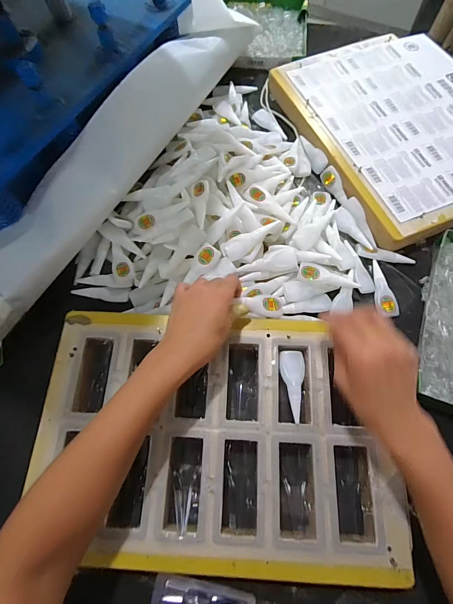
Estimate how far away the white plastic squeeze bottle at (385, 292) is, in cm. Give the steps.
Endpoints: (372, 261), (399, 314)
True size ≈ 8.6 cm
Size in pixels = √((399 - 372)² + (314 - 261)²) = 59 px
Focal length ≈ 330 px
Distance from the camera = focal length × true size / size in pixels = 330 × 8.6 / 59 = 48.1 cm
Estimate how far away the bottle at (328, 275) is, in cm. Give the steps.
Endpoints: (298, 269), (359, 286)
True size ≈ 9.0 cm
Size in pixels = √((359 - 298)² + (286 - 269)²) = 63 px
Distance from the camera = focal length × true size / size in pixels = 330 × 9.0 / 63 = 47.1 cm
